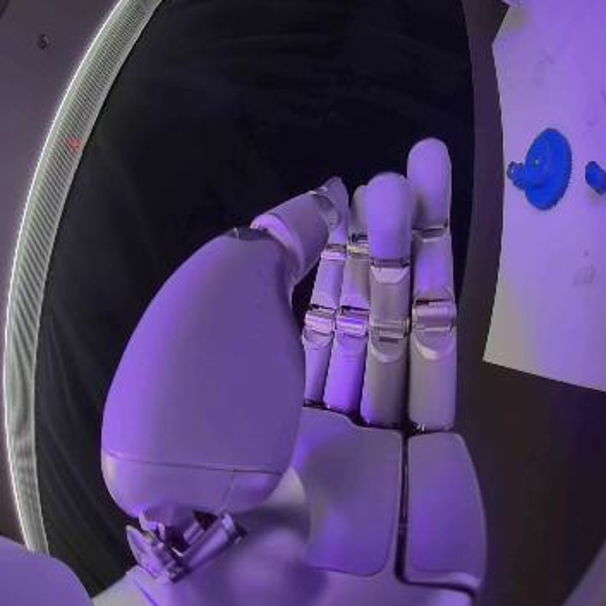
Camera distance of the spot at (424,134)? 53.1 cm.
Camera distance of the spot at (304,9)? 60.2 cm.
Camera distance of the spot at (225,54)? 65.3 cm.
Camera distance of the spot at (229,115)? 63.0 cm.
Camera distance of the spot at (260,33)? 63.2 cm.
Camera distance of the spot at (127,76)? 76.6 cm.
